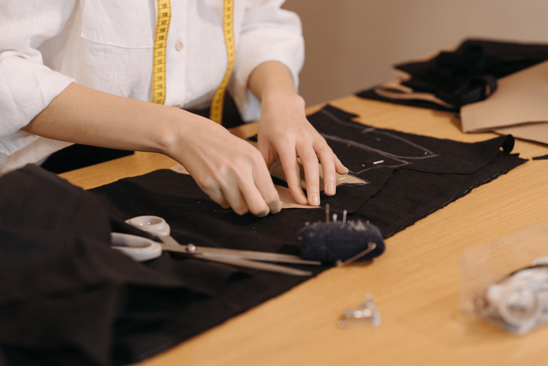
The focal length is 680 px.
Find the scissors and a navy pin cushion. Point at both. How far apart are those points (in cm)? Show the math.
Scissors: at (208, 253), depth: about 71.0 cm
Navy pin cushion: at (339, 240), depth: about 69.5 cm
Difference in the image plane: about 13.7 cm
Depth difference = 71.0 - 69.5 = 1.5 cm
Distance = sqrt(difference in the image plane^2 + depth difference^2) = sqrt(13.7^2 + 1.5^2) = 13.8 cm
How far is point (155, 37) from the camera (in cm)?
98.6
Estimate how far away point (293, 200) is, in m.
0.84
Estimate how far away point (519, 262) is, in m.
0.69
